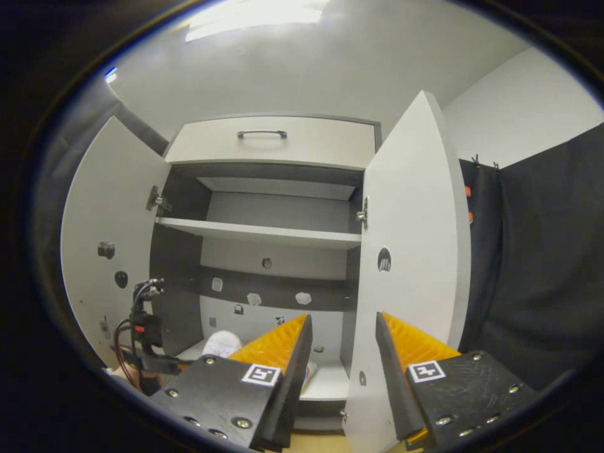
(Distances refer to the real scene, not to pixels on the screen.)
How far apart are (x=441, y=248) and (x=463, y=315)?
62 millimetres

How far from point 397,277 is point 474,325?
2.811 ft

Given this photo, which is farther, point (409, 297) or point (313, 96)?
point (313, 96)

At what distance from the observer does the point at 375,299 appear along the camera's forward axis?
249mm

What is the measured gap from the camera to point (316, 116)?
421 millimetres

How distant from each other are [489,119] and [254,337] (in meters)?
1.914

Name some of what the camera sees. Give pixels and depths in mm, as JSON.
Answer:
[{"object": "open shoe cabinet", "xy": [271, 141], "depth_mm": 400}]

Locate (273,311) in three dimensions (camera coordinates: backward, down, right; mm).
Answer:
(-602, 312, -105)

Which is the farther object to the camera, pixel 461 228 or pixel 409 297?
pixel 409 297

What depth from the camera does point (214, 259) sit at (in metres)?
0.652

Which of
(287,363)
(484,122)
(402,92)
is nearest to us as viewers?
(287,363)

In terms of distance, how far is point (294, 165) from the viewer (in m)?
0.396

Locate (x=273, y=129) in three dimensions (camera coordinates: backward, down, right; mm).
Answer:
(-408, -246, -75)

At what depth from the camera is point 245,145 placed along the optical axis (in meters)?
0.401

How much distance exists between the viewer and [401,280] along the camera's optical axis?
183mm

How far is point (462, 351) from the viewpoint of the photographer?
1.720 feet

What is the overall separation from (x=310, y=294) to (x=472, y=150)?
1.414m

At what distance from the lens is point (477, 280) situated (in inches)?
22.70
